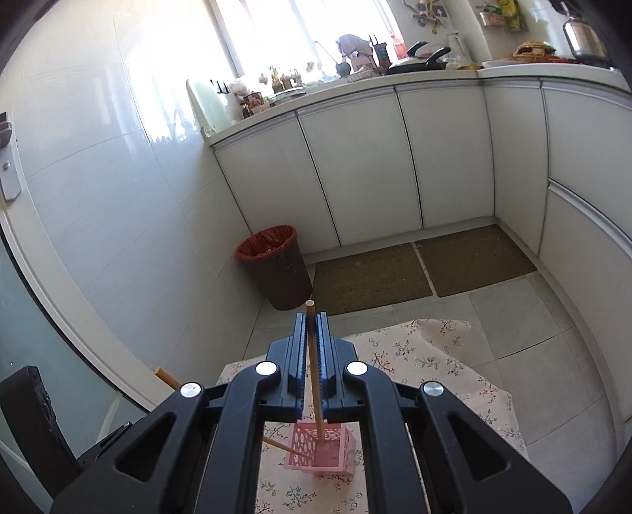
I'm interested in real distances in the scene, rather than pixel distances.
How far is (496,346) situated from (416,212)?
0.666 m

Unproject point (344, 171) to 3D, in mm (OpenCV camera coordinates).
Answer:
(132, -366, 936)

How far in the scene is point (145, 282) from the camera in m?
0.535

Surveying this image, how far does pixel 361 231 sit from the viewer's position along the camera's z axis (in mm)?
1097

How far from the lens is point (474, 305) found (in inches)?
28.06

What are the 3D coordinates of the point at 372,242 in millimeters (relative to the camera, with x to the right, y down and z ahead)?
(289, -91, 1138)

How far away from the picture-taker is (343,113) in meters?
0.800

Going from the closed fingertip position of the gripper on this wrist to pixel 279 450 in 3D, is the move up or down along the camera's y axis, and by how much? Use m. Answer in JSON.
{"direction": "down", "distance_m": 0.293}

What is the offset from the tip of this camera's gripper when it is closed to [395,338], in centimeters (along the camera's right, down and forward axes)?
(16.1, 11.4, 31.0)

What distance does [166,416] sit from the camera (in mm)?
53

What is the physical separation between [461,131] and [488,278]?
607 mm

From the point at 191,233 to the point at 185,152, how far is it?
0.317 metres

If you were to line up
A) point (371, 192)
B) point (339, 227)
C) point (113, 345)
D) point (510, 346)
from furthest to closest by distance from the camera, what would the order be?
point (339, 227) > point (371, 192) > point (510, 346) > point (113, 345)

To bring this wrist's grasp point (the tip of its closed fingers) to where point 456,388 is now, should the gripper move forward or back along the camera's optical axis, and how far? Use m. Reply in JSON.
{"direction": "forward", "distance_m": 0.190}

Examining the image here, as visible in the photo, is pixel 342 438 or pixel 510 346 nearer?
pixel 342 438

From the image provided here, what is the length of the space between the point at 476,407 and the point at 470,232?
0.984 meters

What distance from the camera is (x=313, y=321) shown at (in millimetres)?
118

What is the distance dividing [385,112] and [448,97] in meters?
0.283

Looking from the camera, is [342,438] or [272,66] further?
[272,66]

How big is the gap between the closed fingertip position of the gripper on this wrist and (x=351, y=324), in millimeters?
767

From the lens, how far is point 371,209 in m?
1.024

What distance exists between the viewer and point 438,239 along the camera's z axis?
1.074m

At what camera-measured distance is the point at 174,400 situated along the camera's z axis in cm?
5.8

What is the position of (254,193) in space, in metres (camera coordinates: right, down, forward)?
(-0.254, -0.302, 1.034)

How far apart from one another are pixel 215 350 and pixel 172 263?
0.322m

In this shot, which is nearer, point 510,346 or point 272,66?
point 510,346

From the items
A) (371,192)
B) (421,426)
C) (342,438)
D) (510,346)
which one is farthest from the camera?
(371,192)
